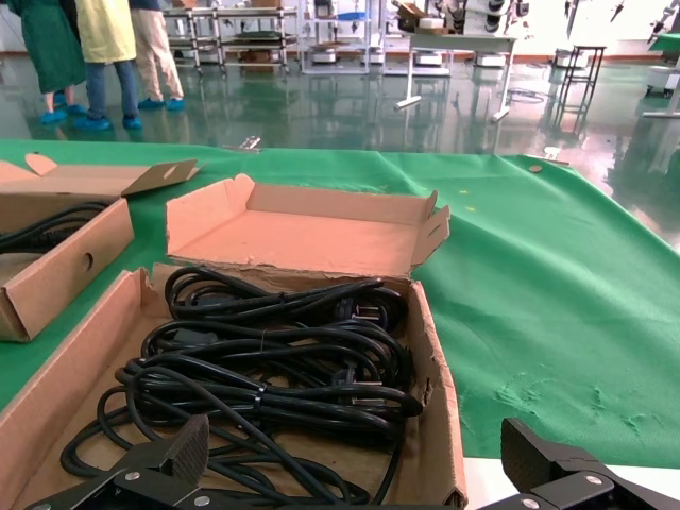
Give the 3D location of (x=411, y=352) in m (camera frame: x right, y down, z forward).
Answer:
(0.052, 0.071, 0.311)

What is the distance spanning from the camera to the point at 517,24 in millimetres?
2850

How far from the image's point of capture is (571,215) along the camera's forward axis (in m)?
0.529

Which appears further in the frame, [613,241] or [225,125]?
[225,125]

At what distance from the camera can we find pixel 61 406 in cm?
26.3

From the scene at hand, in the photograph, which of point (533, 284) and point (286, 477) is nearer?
point (286, 477)

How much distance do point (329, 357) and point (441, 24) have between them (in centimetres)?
324.0

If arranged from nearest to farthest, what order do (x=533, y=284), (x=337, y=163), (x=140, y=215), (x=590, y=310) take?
(x=590, y=310) < (x=533, y=284) < (x=140, y=215) < (x=337, y=163)

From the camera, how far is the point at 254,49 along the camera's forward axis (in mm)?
4422

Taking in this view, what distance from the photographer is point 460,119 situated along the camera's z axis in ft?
10.605

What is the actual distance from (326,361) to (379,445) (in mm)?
67

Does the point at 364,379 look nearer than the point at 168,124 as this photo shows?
Yes

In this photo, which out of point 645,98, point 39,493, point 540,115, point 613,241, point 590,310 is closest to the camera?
point 39,493

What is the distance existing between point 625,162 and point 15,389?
3058 mm

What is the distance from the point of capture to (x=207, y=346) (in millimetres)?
294

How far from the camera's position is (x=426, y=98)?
373.3 cm

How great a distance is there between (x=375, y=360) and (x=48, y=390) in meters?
0.207

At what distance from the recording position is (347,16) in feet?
14.374

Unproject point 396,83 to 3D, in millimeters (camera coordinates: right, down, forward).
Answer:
(550, -1741, 4165)

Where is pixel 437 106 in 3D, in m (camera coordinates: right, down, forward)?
(0.806, -1.270, 3.513)

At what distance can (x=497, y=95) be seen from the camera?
379.1 centimetres

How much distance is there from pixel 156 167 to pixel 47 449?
1.088 feet

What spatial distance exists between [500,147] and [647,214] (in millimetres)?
1015
